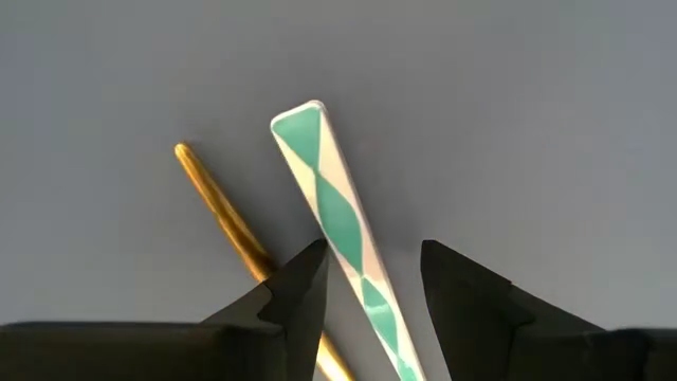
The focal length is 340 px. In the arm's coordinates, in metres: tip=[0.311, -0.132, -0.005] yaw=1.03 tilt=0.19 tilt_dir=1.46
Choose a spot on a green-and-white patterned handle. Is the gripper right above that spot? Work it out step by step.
Green-and-white patterned handle: at (337, 196)
Where the gripper would land: (371, 251)
Gap right in the picture ≈ -0.010 m
Gap up in the picture ≈ 0.019 m
Picture right, in the arm's axes = (cos(yaw), sin(yaw)) = (cos(1.03), sin(1.03)) = (0.515, 0.857)
Picture up, in the arm's axes = (-sin(yaw), cos(yaw)) = (-0.857, 0.515)
Move = gap right · picture right + gap up · picture up = -0.010 · (0.515, 0.857) + 0.019 · (-0.857, 0.515) = (-0.021, 0.001) m
New position = tip + move = (0.311, -0.132) + (-0.021, 0.001) = (0.290, -0.131) m
Distance to move = √((-0.021)² + 0.001²) = 0.021 m
Lined up (within 0.02 m)? 0.021 ≥ 0.02, so no
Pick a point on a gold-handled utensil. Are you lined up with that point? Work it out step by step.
Gold-handled utensil: at (217, 203)
Where the gripper would land: (371, 251)
Gap right in the picture ≈ -0.047 m
Gap up in the picture ≈ 0.017 m
Picture right, in the arm's axes = (cos(yaw), sin(yaw)) = (cos(1.03), sin(1.03)) = (0.515, 0.857)
Picture up, in the arm's axes = (-sin(yaw), cos(yaw)) = (-0.857, 0.515)
Move = gap right · picture right + gap up · picture up = -0.047 · (0.515, 0.857) + 0.017 · (-0.857, 0.515) = (-0.039, -0.032) m
New position = tip + move = (0.311, -0.132) + (-0.039, -0.032) = (0.272, -0.164) m
Distance to move = √((-0.039)² + (-0.032)²) = 0.050 m
Lined up (within 0.02 m)? 0.050 ≥ 0.02, so no
